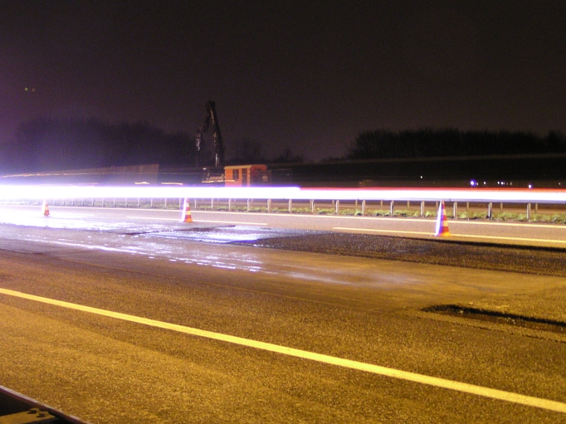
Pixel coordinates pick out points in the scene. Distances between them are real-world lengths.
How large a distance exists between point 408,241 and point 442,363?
38.8ft

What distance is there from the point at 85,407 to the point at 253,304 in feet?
15.2

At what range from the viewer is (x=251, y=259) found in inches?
595

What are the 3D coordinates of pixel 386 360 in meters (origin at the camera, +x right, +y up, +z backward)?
(1.00, -1.44, -7.06)

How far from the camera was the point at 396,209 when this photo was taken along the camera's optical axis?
123ft

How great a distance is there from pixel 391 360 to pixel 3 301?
6.09 m

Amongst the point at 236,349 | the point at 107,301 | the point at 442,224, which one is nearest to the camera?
the point at 236,349

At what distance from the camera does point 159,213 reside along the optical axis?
32.1 meters

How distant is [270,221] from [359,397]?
2071 centimetres

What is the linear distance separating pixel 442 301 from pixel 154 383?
5.15 meters

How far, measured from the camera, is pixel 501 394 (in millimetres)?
5911

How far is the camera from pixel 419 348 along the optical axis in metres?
7.55

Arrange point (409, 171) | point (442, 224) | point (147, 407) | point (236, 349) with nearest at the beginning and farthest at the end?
1. point (147, 407)
2. point (236, 349)
3. point (442, 224)
4. point (409, 171)

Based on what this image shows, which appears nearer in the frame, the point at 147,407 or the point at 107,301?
the point at 147,407

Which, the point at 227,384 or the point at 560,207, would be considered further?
the point at 560,207

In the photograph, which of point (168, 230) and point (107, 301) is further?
point (168, 230)

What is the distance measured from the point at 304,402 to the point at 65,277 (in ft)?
26.2

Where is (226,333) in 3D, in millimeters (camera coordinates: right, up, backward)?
(-646, -1388, -8301)

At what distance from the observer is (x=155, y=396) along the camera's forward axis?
5967 millimetres

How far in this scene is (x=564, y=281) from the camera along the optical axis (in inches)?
466

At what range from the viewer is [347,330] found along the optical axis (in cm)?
843

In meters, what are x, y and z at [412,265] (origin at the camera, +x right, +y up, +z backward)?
(2.49, -1.04, -14.09)

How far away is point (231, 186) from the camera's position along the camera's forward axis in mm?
54982
